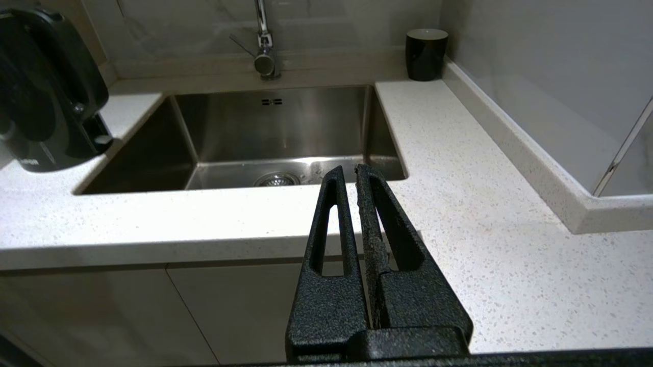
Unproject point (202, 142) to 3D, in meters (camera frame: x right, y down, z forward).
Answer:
(-0.326, -0.107, 0.845)

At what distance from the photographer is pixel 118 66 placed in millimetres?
818

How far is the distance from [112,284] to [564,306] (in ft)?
1.744

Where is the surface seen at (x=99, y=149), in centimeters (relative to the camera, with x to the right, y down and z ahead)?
(-38.5, -5.9, 54.8)

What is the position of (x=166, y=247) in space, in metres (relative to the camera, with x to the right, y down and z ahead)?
(-0.198, 0.077, 0.399)

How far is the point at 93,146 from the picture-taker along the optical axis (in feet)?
1.759

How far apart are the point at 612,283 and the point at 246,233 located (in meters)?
0.391

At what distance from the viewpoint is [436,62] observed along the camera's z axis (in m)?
0.713

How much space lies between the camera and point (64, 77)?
18.55 inches

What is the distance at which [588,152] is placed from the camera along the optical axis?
36.4cm

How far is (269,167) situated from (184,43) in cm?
36.0

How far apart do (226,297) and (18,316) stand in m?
0.312

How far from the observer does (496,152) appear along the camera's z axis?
0.510m

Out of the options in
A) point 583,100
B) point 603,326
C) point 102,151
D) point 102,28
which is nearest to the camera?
point 603,326

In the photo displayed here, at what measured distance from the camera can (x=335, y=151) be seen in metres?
0.869

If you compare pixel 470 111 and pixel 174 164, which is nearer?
pixel 470 111

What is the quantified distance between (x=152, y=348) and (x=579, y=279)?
62.8cm

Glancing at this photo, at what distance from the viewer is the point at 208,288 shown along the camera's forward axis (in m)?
0.455

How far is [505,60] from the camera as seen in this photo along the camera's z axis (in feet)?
1.686

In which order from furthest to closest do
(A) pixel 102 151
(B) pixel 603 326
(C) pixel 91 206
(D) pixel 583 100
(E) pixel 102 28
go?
1. (E) pixel 102 28
2. (A) pixel 102 151
3. (C) pixel 91 206
4. (D) pixel 583 100
5. (B) pixel 603 326

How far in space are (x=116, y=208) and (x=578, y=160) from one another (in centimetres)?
58.5

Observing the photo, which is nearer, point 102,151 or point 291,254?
point 291,254

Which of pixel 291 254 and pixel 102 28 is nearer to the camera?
pixel 291 254
